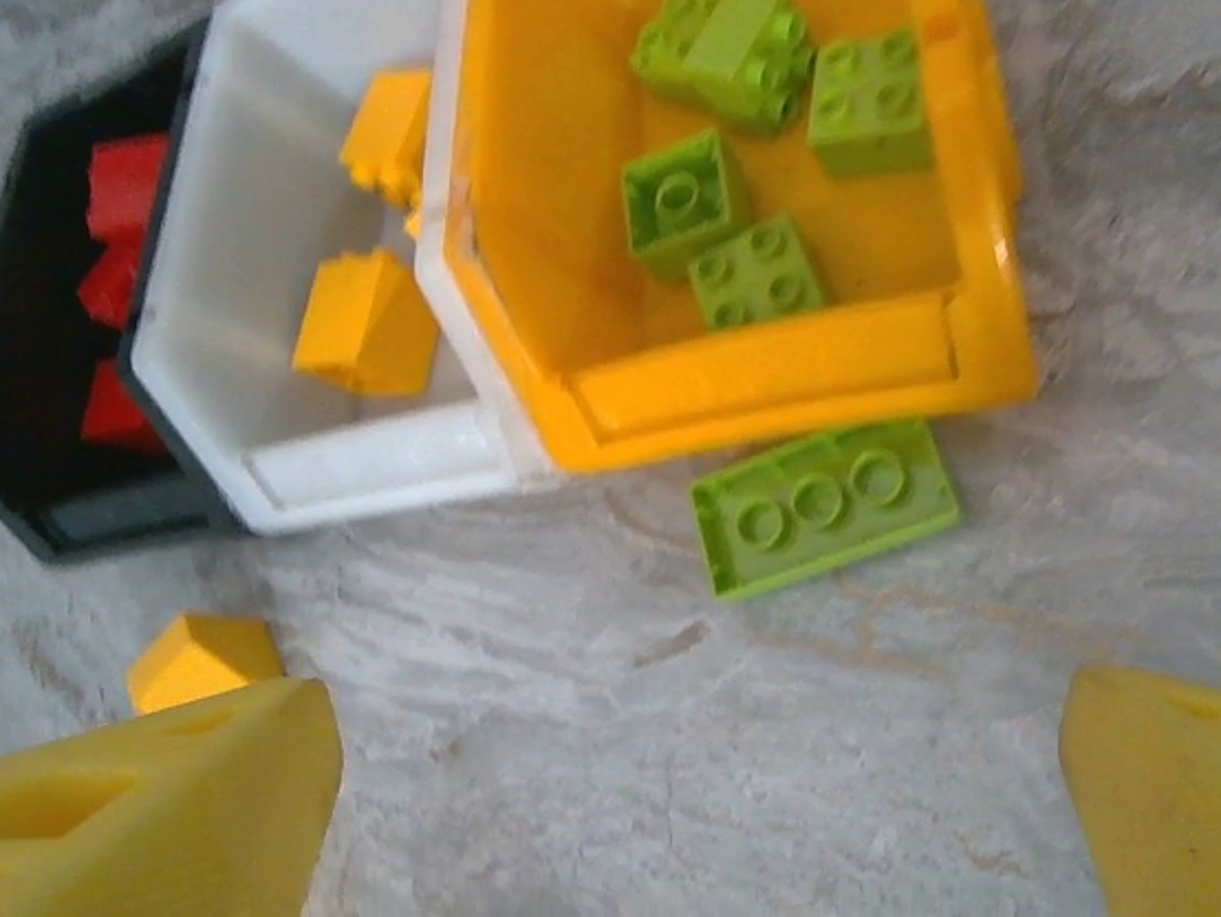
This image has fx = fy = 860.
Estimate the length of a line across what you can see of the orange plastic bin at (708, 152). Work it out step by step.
Real span ≈ 12.6 cm
Endpoints: (453, 172), (1011, 129)
Span in pixels = √((1011 − 453)² + (172 − 129)²) = 560 px
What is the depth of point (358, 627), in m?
0.28
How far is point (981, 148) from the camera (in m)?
0.16
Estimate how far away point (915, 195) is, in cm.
23.5
